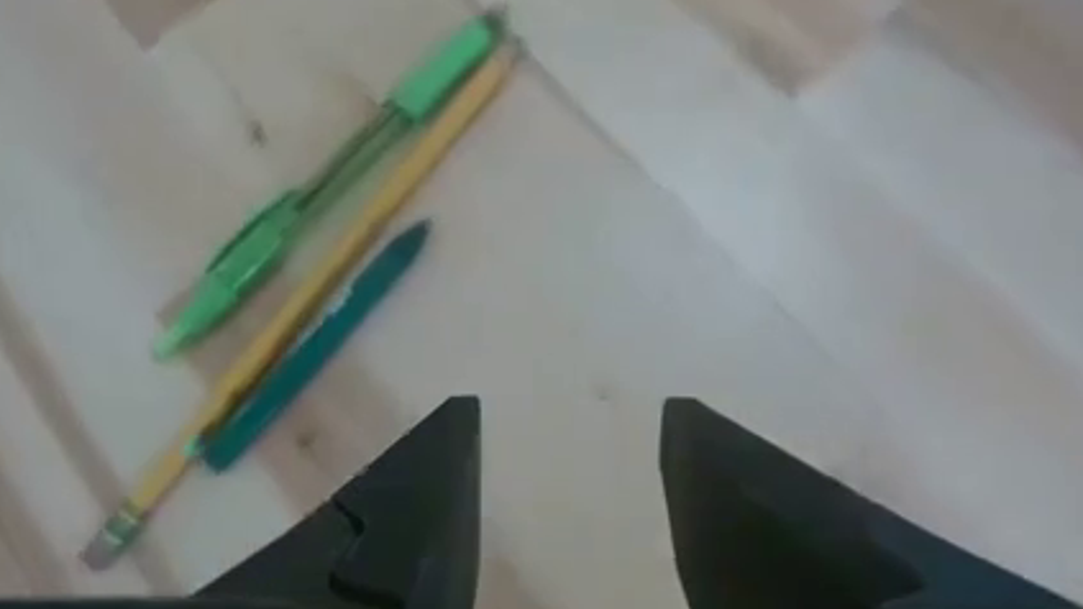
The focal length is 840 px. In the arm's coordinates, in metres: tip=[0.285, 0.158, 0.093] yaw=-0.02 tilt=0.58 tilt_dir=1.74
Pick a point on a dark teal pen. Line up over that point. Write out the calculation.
Dark teal pen: pixel (316, 344)
Going straight down, the gripper lands at: (587, 448)
Offset right in the image ≈ -0.075 m
Offset up in the image ≈ 0.028 m
Image right, in the arm's axes = (cos(yaw), sin(yaw)) = (cos(-0.02), sin(-0.02)) = (1.000, -0.020)
Image up, in the arm's axes = (-sin(yaw), cos(yaw)) = (0.020, 1.000)
Move = offset right × image right + offset up × image up = -0.075 × (1.000, -0.020) + 0.028 × (0.020, 1.000) = (-0.074, 0.030) m
Target = tip + move = (0.285, 0.158) + (-0.074, 0.030) = (0.211, 0.188) m
Length of the move = √((-0.074)² + 0.030²) = 0.080 m
Lined up before the move (within 0.02 m)? 0.080 ≥ 0.02, so no
